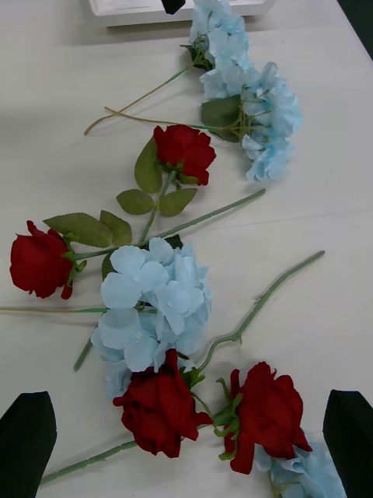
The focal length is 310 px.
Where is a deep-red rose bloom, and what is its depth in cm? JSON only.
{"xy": [157, 412], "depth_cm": 26.9}
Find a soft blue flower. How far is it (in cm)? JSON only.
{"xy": [318, 472], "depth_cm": 27.8}
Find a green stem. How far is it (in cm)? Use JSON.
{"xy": [260, 301], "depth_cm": 37.0}
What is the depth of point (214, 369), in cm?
34.2
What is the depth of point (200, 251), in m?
0.400
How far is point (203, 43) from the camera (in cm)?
50.1
